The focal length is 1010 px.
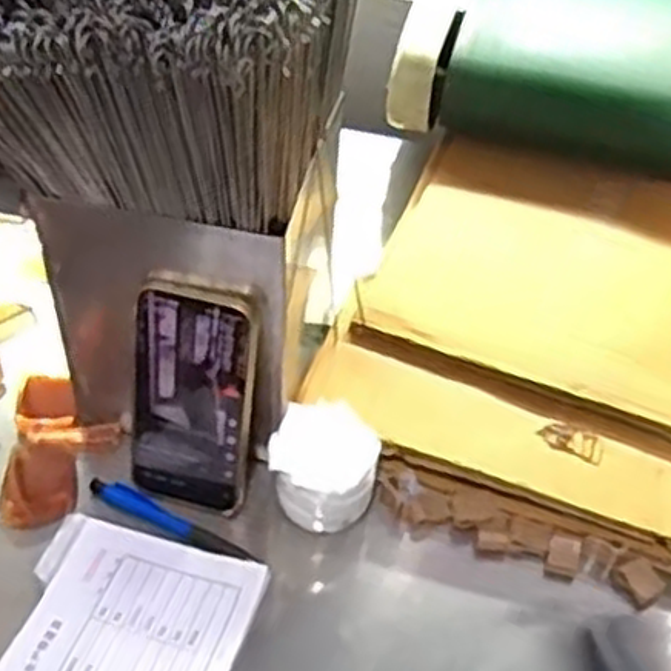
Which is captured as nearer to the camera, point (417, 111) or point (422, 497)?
point (422, 497)

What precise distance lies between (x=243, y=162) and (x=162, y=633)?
0.285 m

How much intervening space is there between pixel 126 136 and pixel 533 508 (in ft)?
1.132

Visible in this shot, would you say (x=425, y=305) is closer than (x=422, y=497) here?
No

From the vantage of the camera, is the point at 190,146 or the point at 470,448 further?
the point at 470,448

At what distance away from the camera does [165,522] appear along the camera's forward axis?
668 mm

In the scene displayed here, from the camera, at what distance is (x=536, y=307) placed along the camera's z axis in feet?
2.491

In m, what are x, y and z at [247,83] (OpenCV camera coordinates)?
(-0.041, -0.117, 0.477)

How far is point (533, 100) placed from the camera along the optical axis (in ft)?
2.858

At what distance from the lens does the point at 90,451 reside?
0.707 metres

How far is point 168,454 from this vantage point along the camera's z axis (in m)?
0.653

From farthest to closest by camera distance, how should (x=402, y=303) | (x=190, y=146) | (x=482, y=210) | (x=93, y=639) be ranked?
(x=482, y=210) > (x=402, y=303) > (x=93, y=639) > (x=190, y=146)

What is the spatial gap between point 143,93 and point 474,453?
0.324 meters

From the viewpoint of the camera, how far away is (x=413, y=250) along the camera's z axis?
2.652ft

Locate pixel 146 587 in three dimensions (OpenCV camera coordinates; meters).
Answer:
(-0.118, 0.157, 0.624)

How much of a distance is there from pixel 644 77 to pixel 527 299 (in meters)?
0.242

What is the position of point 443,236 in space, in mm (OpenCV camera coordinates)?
(86, -79, 813)

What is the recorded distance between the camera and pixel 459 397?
709 millimetres

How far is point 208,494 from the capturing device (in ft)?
2.162

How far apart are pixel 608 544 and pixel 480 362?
15.5cm

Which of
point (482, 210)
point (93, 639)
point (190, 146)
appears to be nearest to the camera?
point (190, 146)

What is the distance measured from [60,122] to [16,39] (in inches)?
2.05

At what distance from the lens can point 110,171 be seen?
544mm
